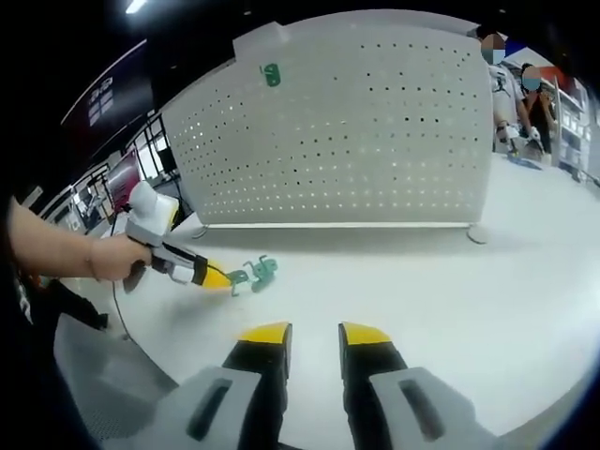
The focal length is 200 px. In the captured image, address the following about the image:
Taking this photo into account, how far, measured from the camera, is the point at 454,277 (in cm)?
23.5

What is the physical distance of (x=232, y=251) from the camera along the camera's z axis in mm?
409

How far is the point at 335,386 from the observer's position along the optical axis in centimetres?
16.0

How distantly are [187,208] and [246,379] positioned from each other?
2626mm

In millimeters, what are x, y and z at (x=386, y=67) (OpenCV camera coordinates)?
(113, -248, 208)

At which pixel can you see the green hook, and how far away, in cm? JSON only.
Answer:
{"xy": [255, 273], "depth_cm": 33.1}

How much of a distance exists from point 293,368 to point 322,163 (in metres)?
0.318

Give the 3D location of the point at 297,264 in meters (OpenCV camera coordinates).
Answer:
(-0.026, 0.059, 0.337)

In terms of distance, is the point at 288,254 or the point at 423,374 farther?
the point at 288,254

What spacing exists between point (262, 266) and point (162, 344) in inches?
9.35

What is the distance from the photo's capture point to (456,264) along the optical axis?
0.254 metres

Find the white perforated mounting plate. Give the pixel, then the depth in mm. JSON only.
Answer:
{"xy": [356, 123], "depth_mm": 280}

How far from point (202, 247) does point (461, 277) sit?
0.547 meters

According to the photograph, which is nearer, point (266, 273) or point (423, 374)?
point (423, 374)

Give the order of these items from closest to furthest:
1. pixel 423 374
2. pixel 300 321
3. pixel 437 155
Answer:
pixel 423 374 < pixel 300 321 < pixel 437 155

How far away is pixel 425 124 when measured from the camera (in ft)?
0.804

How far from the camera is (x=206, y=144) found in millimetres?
373

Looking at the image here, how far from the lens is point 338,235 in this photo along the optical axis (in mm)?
384

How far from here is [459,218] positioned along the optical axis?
31.4 centimetres

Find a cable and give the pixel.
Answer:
[117, 301]
